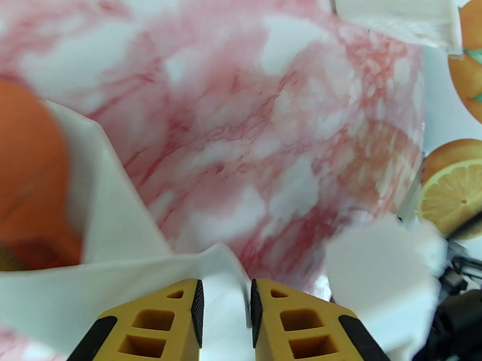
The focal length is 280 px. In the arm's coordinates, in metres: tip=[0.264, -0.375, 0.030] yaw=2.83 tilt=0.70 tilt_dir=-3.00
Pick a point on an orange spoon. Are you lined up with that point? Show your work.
Orange spoon: at (13, 172)
Spot straight below the gripper: (178, 253)
Offset right in the picture: about -0.059 m
Offset up in the picture: about 0.045 m
Picture right, in the arm's axes = (cos(yaw), sin(yaw)) = (cos(2.83), sin(2.83)) = (-0.952, 0.307)
Picture up, in the arm's axes = (-sin(yaw), cos(yaw)) = (-0.307, -0.952)
Move = offset right * picture right + offset up * picture up = -0.059 * (-0.952, 0.307) + 0.045 * (-0.307, -0.952) = (0.042, -0.061) m
New position = tip + move = (0.264, -0.375) + (0.042, -0.061) = (0.306, -0.436) m
Distance to move = sqrt(0.042^2 + (-0.061)^2) = 0.074 m
Lined up (within 0.02 m)? 0.074 >= 0.02, so no
